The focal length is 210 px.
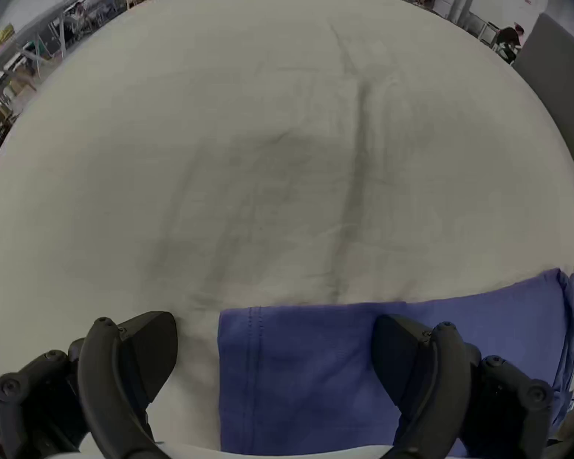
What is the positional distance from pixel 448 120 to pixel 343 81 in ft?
0.359

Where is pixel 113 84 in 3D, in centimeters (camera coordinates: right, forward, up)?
(-17.6, 12.8, 14.7)

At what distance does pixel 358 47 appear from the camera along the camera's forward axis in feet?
0.536

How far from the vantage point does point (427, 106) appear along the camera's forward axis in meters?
0.142

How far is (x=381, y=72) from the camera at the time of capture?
0.487 feet

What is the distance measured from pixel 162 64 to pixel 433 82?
283 millimetres

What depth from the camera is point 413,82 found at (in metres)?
0.149

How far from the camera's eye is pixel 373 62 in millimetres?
153

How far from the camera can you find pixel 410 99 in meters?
0.140

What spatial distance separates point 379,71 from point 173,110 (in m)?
0.185

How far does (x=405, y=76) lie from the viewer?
5.92 inches

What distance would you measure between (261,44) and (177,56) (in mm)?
84

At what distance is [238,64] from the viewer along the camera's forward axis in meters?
0.140

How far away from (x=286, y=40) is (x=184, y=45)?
0.348 ft

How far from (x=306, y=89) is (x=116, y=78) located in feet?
0.652

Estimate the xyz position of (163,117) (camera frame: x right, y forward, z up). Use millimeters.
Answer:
(-90, 122, 82)

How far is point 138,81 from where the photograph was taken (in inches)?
5.11

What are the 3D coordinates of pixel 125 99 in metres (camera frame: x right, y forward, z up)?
(-0.144, 0.125, 0.115)
